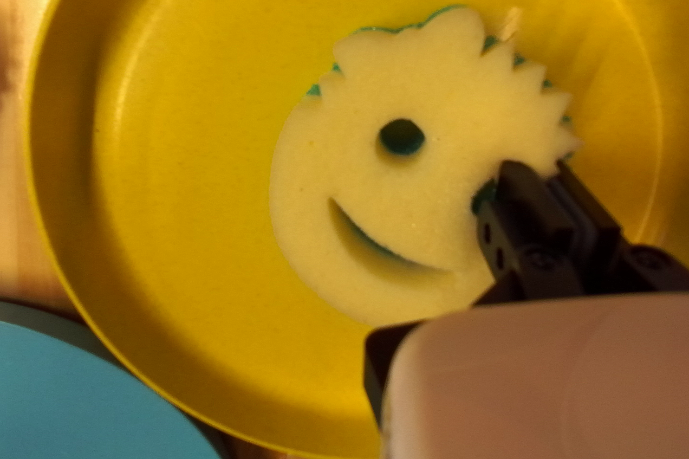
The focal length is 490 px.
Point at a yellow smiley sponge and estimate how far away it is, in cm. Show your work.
Location: (431, 106)
Edges: (324, 300), (495, 38)
Apparent size = √((495 - 324)² + (300 - 38)²) = 313 px
True size ≈ 10.1 cm
Depth = focal length × true size / apparent size = 490 × 10.1 / 313 = 15.8 cm
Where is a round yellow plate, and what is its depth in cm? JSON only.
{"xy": [183, 55], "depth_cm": 17.6}
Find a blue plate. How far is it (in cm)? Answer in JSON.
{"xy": [13, 388], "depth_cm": 24.6}
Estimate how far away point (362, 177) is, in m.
0.16
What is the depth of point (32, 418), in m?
0.26
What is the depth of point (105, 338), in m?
0.20
